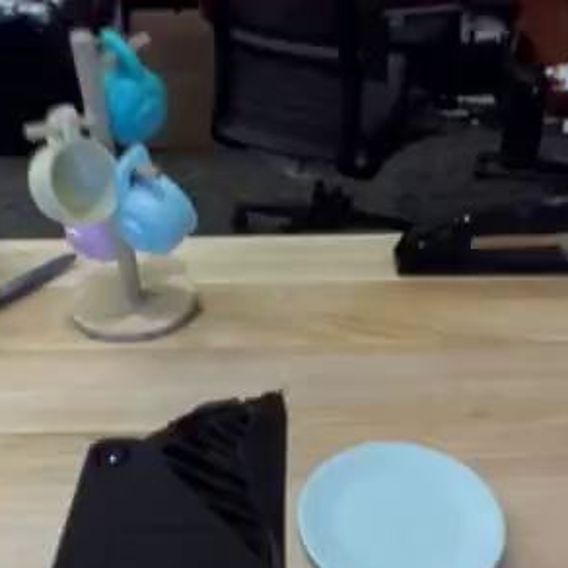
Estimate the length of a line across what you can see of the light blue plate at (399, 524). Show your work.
Actual size ≈ 11.4 cm
Edge pixels: (298, 524), (504, 524)
Apparent size = 504 - 298 = 206 px
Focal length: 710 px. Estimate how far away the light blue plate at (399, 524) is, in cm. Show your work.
Distance from the camera = focal length · actual size / apparent size = 710 · 11.4 / 206 = 39.3 cm
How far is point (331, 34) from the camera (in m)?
1.77
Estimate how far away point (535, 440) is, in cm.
45.6
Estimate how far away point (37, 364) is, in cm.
52.6
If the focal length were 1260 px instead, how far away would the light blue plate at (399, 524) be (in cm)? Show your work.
Distance from the camera = focal length · actual size / apparent size = 1260 · 11.4 / 206 = 69.7 cm
